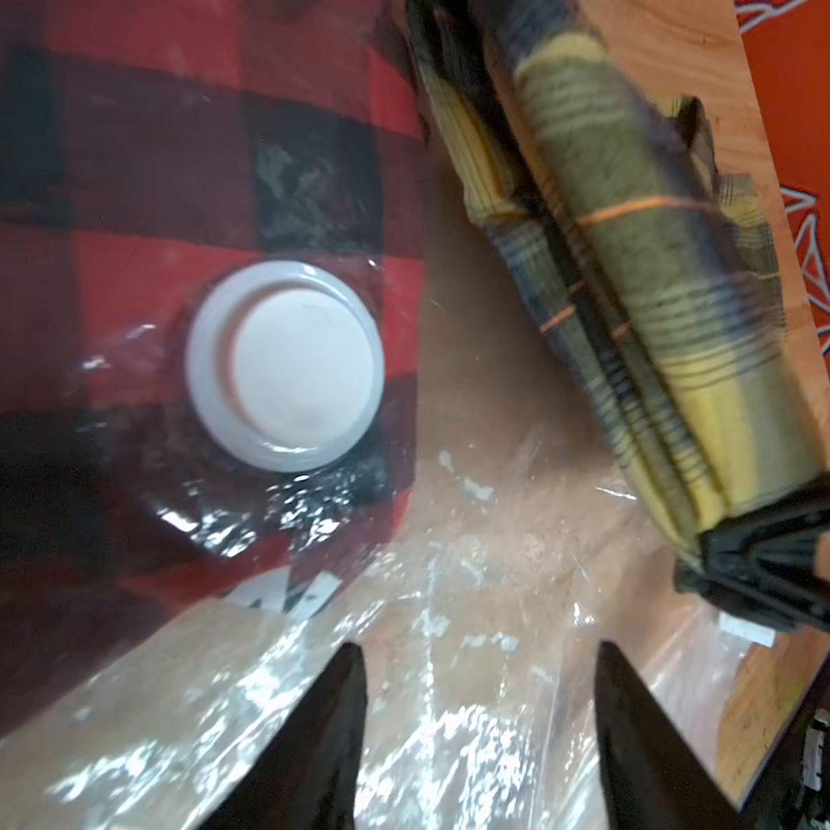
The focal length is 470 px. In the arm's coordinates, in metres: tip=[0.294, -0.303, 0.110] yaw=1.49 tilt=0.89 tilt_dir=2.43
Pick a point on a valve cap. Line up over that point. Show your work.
Valve cap: at (283, 384)
Spot straight below the gripper: (330, 600)
Error right in the picture ≈ -0.033 m
Error up in the picture ≈ 0.059 m
Picture right, in the arm's axes = (cos(yaw), sin(yaw)) = (cos(1.49), sin(1.49)) = (0.081, 0.997)
Picture up, in the arm's axes = (-sin(yaw), cos(yaw)) = (-0.997, 0.081)
Move = error right × picture right + error up × picture up = -0.033 × (0.081, 0.997) + 0.059 × (-0.997, 0.081) = (-0.061, -0.028) m
New position = tip + move = (0.294, -0.303) + (-0.061, -0.028) = (0.233, -0.331) m
Distance to move = √((-0.061)² + (-0.028)²) = 0.067 m
Lined up already (within 0.02 m)? 0.067 ≥ 0.02, so no
